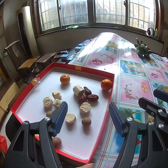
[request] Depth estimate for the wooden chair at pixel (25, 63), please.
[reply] Roughly 119.4 cm.
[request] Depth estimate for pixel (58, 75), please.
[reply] Roughly 30.1 cm.
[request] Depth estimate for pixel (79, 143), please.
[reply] Roughly 13.6 cm.
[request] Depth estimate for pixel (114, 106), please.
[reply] Roughly 10.0 cm.
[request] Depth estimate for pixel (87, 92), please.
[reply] Roughly 21.9 cm.
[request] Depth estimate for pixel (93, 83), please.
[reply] Roughly 26.1 cm.
